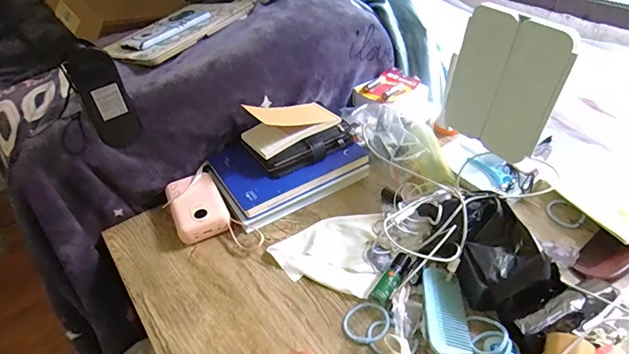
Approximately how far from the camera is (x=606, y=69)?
0.963 meters

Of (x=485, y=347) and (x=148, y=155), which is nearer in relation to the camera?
(x=485, y=347)

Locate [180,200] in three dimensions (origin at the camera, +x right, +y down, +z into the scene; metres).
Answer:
(-0.184, 0.032, 0.549)

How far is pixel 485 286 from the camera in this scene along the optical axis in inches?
16.35

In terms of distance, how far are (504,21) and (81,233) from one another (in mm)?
596

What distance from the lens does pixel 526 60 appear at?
47.0 centimetres

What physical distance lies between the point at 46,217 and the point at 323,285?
1.143 feet

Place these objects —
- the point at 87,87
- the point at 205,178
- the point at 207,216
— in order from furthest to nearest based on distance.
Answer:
1. the point at 205,178
2. the point at 207,216
3. the point at 87,87

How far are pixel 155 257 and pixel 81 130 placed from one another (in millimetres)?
182

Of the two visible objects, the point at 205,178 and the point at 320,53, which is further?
the point at 320,53

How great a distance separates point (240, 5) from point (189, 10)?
11.1cm

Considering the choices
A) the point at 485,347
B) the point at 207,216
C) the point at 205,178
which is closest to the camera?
the point at 485,347

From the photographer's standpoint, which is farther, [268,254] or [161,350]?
[268,254]

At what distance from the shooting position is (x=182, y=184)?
579 mm

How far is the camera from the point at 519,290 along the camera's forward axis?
1.363ft

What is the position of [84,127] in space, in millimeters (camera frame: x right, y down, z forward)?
(-275, -60, 481)

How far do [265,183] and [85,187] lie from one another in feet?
0.757

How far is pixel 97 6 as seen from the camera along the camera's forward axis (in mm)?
1130

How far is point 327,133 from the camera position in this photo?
0.603 m

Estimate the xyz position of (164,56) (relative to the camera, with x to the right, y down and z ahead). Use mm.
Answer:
(-248, -199, 661)

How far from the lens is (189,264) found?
1.693 ft

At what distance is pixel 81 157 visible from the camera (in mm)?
494

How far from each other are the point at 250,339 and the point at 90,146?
303mm
